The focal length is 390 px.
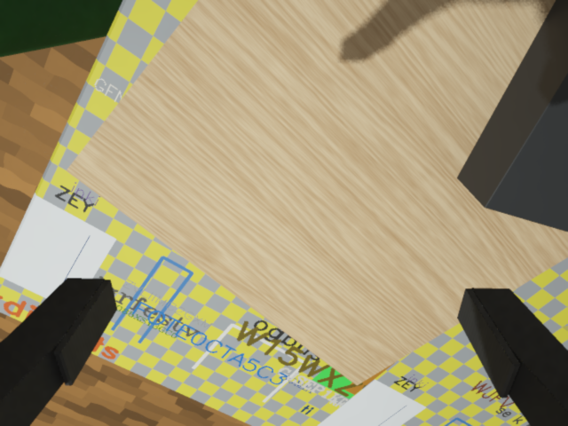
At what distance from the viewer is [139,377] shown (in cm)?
164.6

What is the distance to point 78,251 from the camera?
27.1 cm

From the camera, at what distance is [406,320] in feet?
0.959

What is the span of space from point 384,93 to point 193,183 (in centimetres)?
12.3

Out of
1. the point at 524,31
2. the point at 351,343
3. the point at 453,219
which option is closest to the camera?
the point at 524,31

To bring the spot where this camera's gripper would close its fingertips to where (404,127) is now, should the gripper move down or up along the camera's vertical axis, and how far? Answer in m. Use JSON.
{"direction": "up", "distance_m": 0.070}

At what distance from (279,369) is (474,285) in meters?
0.165

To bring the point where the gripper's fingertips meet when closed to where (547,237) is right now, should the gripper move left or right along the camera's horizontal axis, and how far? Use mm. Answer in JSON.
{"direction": "right", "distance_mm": 171}

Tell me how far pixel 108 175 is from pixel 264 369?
196 mm

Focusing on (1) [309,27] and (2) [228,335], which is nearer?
(1) [309,27]

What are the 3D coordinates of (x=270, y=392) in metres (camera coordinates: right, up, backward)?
(-0.012, -0.154, -0.337)

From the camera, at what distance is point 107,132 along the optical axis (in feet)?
0.746

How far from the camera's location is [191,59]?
0.681 feet

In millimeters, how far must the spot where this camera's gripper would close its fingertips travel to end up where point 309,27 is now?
153

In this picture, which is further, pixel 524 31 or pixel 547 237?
pixel 547 237

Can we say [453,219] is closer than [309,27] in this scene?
No

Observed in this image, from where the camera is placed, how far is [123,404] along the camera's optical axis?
1.731m

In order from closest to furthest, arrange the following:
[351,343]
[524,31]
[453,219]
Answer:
[524,31], [453,219], [351,343]

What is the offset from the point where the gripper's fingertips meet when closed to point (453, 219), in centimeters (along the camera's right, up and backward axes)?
(10.8, 1.7, -15.1)

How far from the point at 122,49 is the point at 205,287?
0.531 feet

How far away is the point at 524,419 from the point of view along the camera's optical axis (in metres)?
0.349

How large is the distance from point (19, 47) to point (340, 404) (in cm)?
55.2

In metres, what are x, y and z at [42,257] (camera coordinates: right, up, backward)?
(-0.169, -0.031, -0.274)

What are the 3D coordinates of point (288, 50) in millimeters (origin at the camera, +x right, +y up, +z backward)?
(3, 85, -205)

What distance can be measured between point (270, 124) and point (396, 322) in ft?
0.575

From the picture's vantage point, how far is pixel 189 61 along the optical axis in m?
0.208

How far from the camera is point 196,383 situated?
33.4cm
